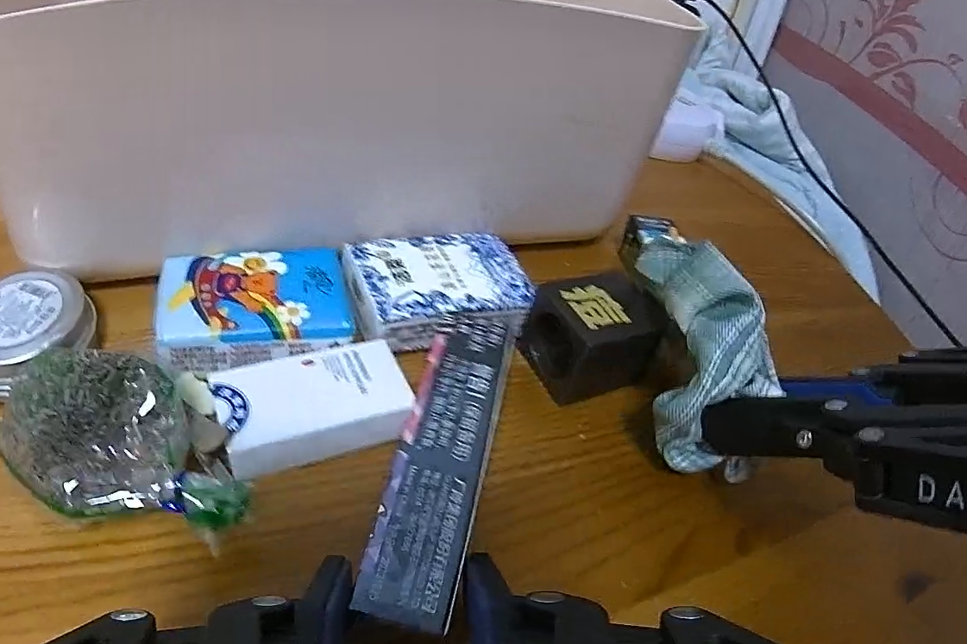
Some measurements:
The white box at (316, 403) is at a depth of 7 in.
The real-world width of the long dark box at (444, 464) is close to 1 in.
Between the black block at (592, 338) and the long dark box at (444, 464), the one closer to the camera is the long dark box.
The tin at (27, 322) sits 7 in from the camera.
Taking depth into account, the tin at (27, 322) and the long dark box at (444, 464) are 6 in apart.
